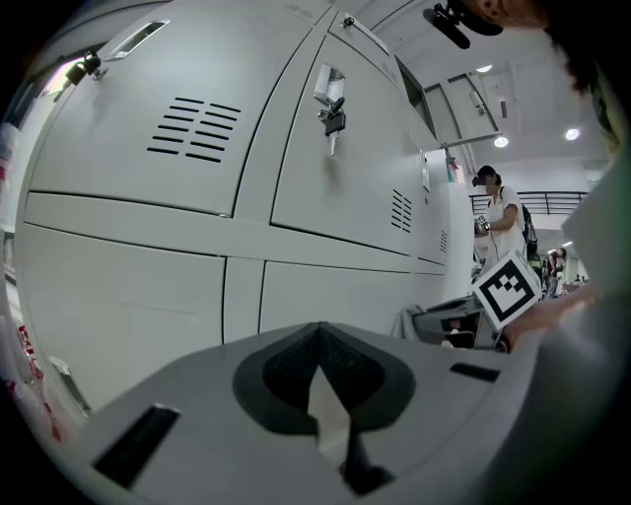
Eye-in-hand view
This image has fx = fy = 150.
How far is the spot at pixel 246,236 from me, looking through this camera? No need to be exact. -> The spot at pixel 246,236 has a depth from the camera of 4 inches.
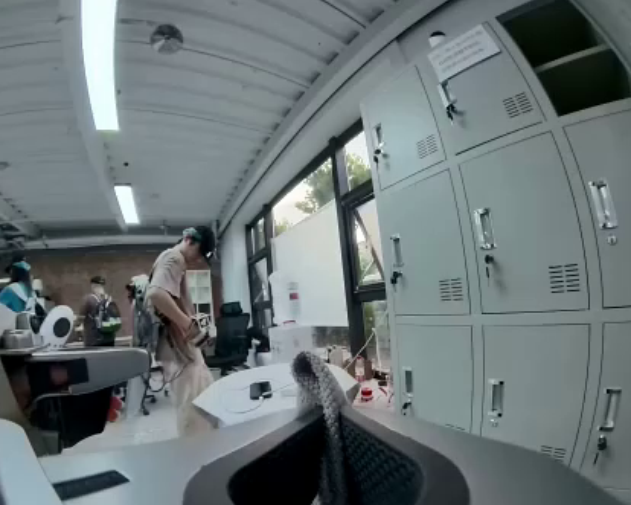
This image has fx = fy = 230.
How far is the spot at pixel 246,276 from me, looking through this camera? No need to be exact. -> The spot at pixel 246,276 has a depth from the camera of 165 inches.
